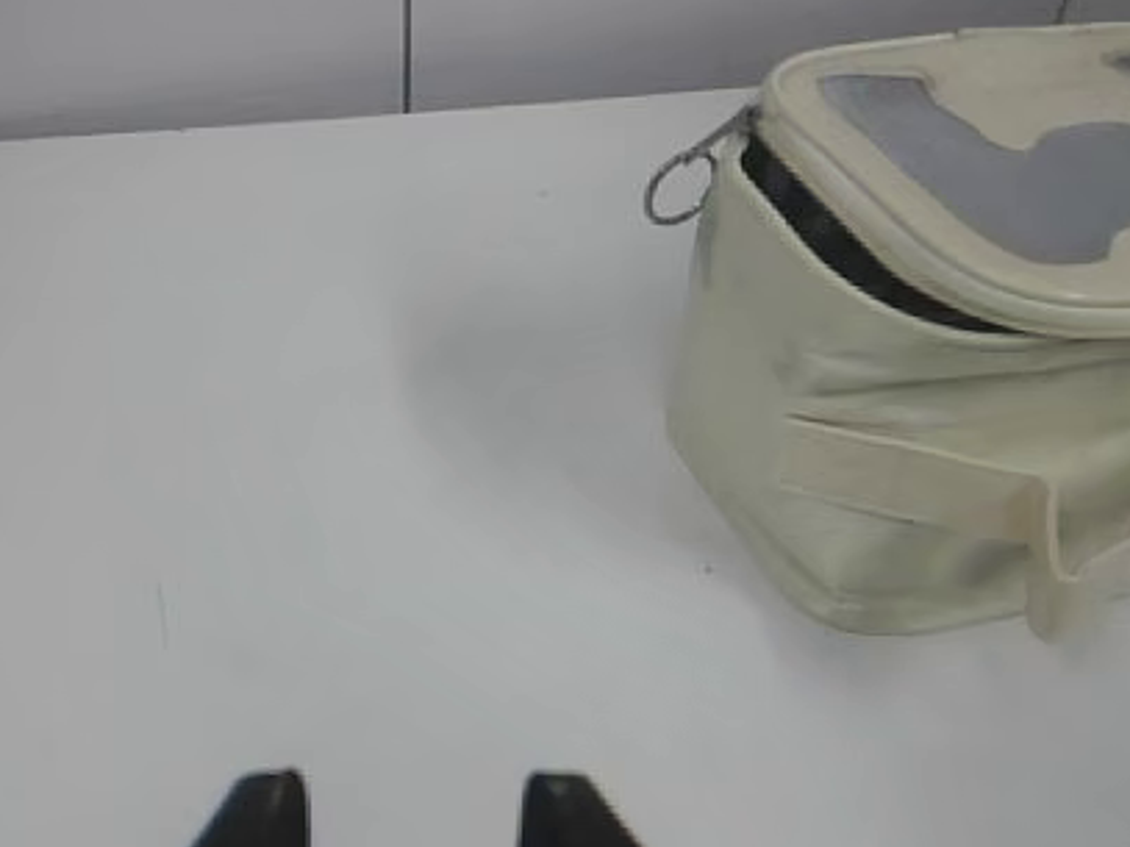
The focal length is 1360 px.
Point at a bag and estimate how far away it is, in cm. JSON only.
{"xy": [964, 342], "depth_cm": 36.0}
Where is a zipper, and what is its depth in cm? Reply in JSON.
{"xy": [884, 259], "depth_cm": 37.2}
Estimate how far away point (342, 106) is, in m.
0.748
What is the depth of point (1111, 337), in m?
0.350
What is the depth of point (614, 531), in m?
0.485
